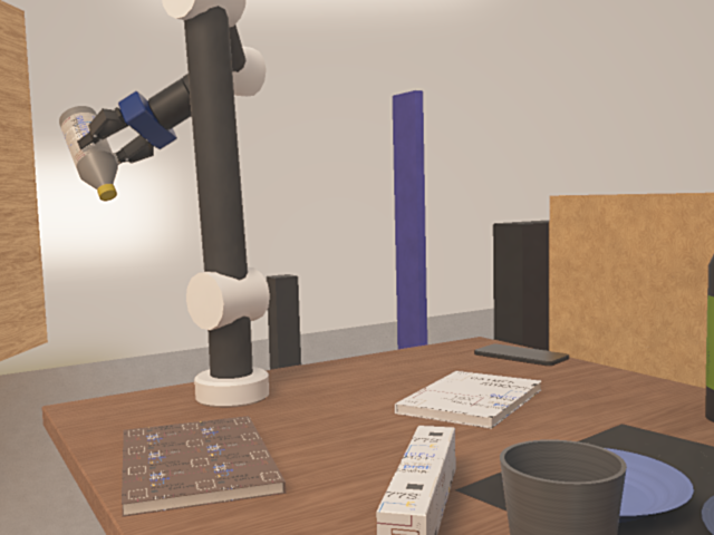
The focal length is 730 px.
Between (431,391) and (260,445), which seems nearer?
(260,445)

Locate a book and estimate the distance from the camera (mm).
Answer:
[470,399], 946 mm

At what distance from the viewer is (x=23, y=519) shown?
2.450 metres

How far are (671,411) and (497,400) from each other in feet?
0.701

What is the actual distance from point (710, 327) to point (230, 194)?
2.043 feet

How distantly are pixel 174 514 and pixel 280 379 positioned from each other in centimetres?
47.8

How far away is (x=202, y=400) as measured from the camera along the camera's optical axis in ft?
3.243

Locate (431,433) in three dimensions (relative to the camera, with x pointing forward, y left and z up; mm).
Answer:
(723, -73, -164)

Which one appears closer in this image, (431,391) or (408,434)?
(408,434)

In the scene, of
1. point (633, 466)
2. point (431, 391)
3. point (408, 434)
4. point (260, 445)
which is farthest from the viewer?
point (431, 391)

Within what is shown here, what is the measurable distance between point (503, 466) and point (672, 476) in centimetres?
27.3

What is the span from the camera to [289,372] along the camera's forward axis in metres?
1.165

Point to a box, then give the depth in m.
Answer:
(420,485), 0.594 m

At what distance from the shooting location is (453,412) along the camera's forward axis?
2.931 feet

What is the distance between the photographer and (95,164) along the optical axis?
1151mm

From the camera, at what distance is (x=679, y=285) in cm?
126.7

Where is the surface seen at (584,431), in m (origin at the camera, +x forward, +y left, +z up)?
(0.850, -0.263, -0.191)

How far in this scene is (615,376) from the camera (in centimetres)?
109.7

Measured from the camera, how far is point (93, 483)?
72.7cm
